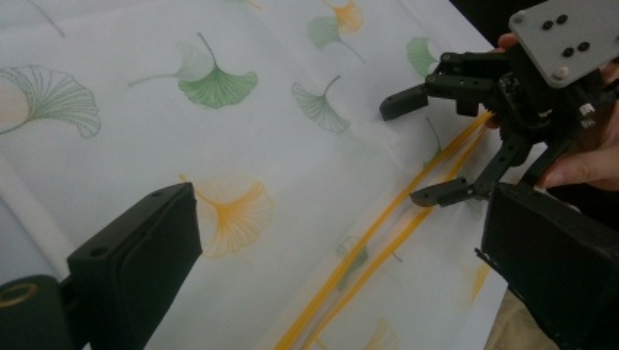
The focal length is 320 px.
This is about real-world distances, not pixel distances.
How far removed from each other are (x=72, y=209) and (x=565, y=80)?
0.923ft

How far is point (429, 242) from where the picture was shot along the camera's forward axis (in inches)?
9.70

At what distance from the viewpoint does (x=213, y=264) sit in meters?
0.18

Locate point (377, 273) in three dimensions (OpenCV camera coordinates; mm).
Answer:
(46, 67, 217)

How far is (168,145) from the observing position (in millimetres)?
192

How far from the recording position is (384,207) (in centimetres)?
24.0

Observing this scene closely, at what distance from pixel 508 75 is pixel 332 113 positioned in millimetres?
129

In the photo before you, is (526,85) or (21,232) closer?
(21,232)

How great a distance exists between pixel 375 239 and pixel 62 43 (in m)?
0.24

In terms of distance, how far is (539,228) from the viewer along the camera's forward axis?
7.3 centimetres

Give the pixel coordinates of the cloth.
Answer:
[256, 146]

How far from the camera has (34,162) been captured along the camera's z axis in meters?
0.16

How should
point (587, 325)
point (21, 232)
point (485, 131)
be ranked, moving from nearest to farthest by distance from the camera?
point (587, 325), point (21, 232), point (485, 131)

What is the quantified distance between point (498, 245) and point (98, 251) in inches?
3.87

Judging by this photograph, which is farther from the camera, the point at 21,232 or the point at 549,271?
the point at 21,232

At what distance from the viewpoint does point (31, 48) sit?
180 millimetres

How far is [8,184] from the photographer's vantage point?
0.502ft

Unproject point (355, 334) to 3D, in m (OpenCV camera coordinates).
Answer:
(0.028, 0.098, 0.195)
